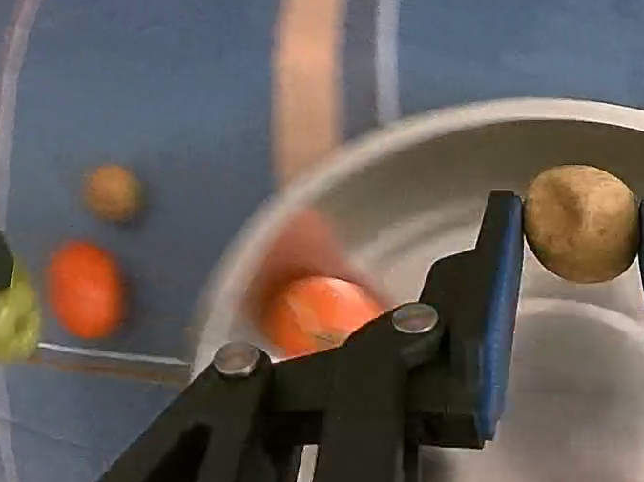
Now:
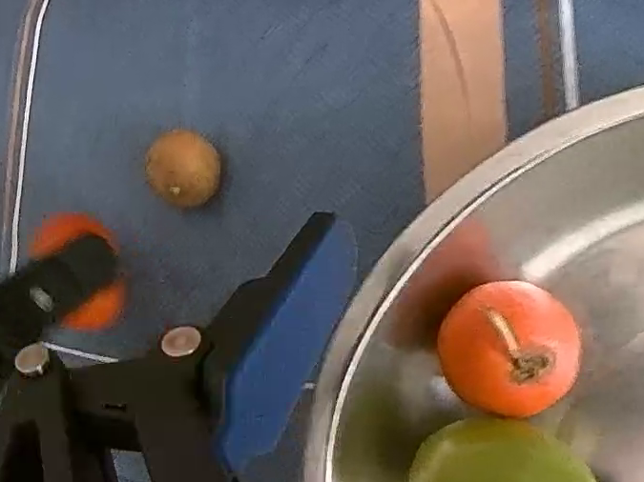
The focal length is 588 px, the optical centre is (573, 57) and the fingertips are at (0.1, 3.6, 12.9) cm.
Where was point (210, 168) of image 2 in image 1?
[134, 196]
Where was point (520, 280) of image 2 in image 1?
[342, 279]
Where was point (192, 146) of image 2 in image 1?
[121, 178]
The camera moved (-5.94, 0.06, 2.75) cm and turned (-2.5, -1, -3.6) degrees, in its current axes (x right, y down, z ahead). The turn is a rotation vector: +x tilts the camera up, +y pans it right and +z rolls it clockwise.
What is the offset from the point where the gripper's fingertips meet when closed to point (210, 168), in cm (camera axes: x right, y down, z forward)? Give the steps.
Match in image 1: (134, 196)
Lens distortion: too large to triangulate
Estimated depth ≈ 15.1 cm
Right of the camera ≈ -11.0 cm
Down from the camera ≈ 3.4 cm
Offset = (right, down, depth) - fingertips = (-11.0, 3.4, 15.1) - (0.1, 3.6, 12.9) = (-11.1, -0.2, 2.2) cm
Would the fingertips close on that exact spot? no
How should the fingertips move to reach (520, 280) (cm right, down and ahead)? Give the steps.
Match in image 1: (342, 279)
Lens distortion: too large to triangulate
Estimated depth ≈ 14.8 cm
Right of the camera ≈ -1.4 cm
Down from the camera ≈ 5.9 cm
Offset = (right, down, depth) - fingertips = (-1.4, 5.9, 14.8) - (0.1, 3.6, 12.9) = (-1.5, 2.3, 1.9) cm
Would the fingertips close on that exact spot? no
